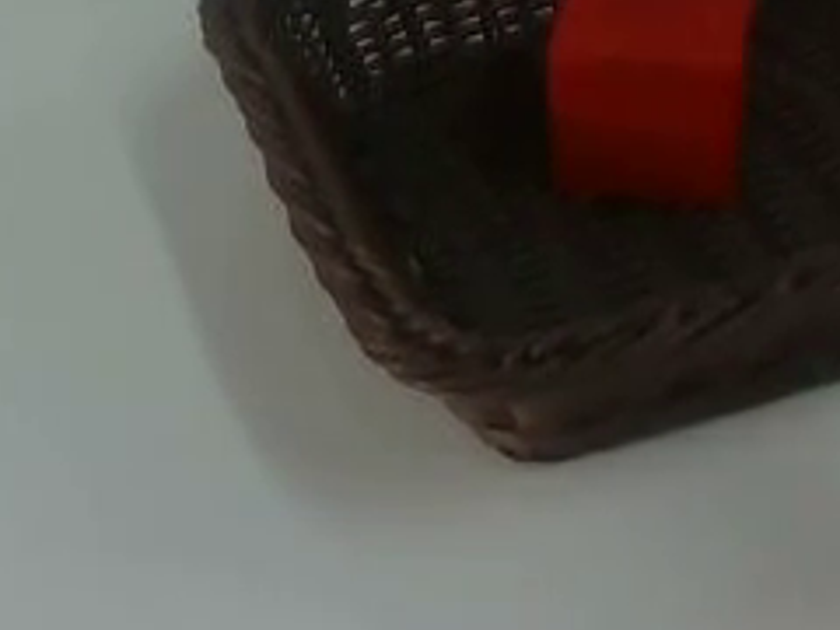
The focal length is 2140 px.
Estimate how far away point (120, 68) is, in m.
0.690
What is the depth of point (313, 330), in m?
0.601
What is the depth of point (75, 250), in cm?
63.7
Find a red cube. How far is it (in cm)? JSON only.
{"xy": [652, 71], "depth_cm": 55.5}
